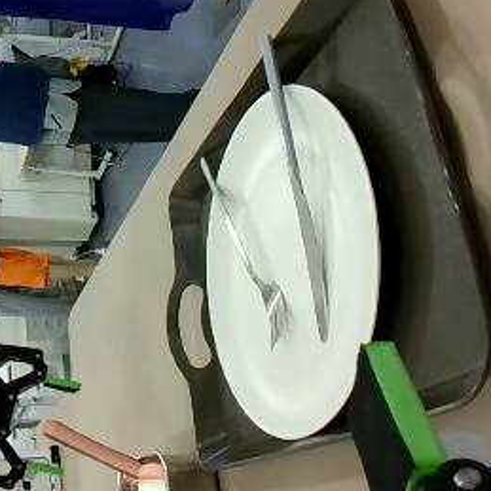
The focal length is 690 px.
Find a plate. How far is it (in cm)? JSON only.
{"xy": [296, 258], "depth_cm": 49.6}
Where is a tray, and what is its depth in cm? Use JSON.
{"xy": [410, 175], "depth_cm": 39.1}
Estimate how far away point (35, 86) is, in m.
2.524
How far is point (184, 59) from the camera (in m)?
3.104
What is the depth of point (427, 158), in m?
0.376
